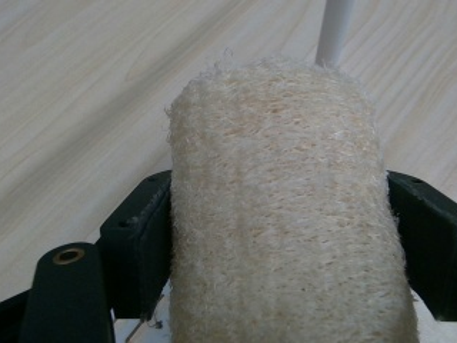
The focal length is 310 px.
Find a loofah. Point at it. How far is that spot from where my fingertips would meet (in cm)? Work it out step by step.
Where the fingertips would meet: at (279, 192), depth ≈ 11.4 cm
Loofah: at (287, 275), depth ≈ 5.1 cm
Ahead = object depth − fingertip depth = 5.1 − 11.4 = -6.3 cm
Right of the fingertips ≈ -0.4 cm
Down from the fingertips ≈ 1.0 cm
Distance = √(ahead² + right² + down²) = √((-6.3)² + (-0.4)² + 1.0²) = 6.4 cm
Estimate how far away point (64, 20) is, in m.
0.19
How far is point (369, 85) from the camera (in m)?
0.16
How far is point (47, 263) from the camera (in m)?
0.06
